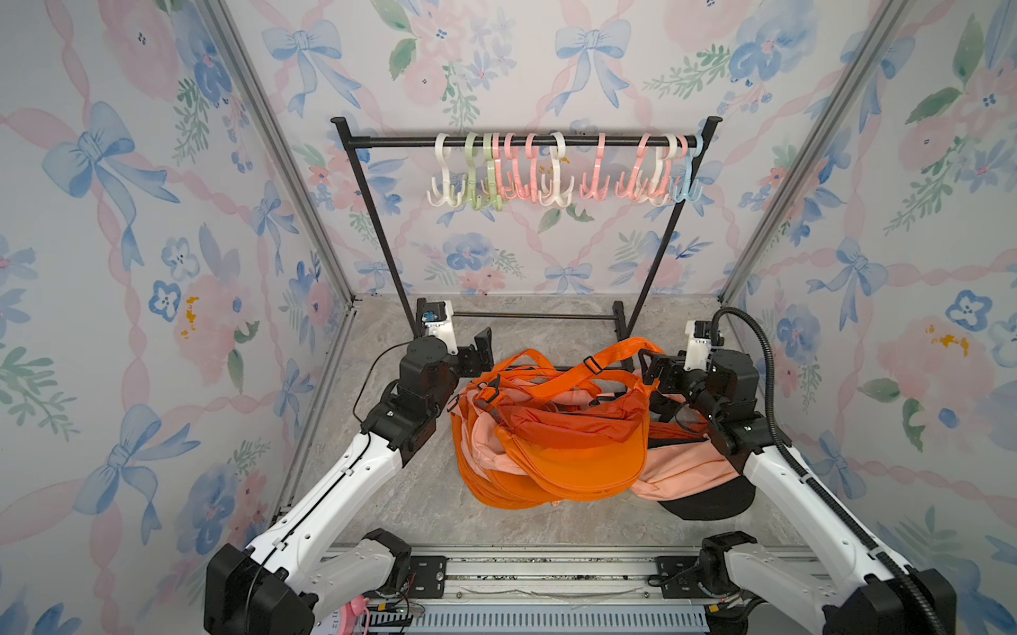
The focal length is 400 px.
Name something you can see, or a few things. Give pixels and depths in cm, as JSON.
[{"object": "white plastic hook left end", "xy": [451, 194], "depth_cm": 73.5}, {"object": "white plastic hook", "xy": [557, 144], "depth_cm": 66.6}, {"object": "green plastic hook", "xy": [472, 142], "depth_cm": 66.5}]
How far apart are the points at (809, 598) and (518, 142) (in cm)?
76.6
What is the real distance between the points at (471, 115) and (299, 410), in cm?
82.3
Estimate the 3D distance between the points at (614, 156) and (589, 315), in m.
0.442
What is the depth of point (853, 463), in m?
0.800
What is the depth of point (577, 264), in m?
1.184
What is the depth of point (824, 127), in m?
0.845
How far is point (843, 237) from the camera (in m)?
0.829
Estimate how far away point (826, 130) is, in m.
0.846
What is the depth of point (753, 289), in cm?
115.1
